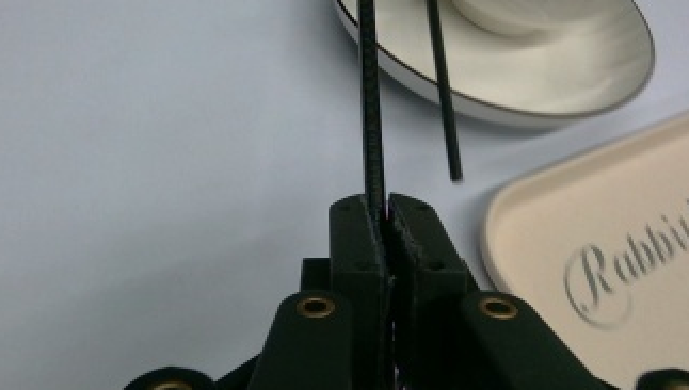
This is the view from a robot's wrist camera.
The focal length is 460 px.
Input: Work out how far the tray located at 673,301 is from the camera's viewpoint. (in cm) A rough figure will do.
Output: 20 cm
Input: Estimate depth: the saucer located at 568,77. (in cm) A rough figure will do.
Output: 26 cm
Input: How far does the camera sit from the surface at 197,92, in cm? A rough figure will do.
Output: 21 cm
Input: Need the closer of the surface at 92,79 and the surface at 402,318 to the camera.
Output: the surface at 402,318
